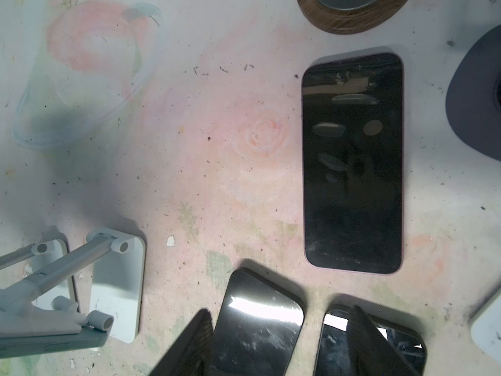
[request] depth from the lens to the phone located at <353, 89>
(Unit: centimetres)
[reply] Looks like 17.3 centimetres.
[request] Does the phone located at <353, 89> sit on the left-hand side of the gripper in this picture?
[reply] Nope
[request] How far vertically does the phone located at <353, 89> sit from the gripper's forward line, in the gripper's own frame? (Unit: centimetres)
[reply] Shift 6.7 centimetres up to line up.
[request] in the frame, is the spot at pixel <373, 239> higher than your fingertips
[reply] Yep.
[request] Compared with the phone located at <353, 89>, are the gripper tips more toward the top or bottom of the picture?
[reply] The gripper tips are closer to the bottom edge than the phone located at <353, 89>.
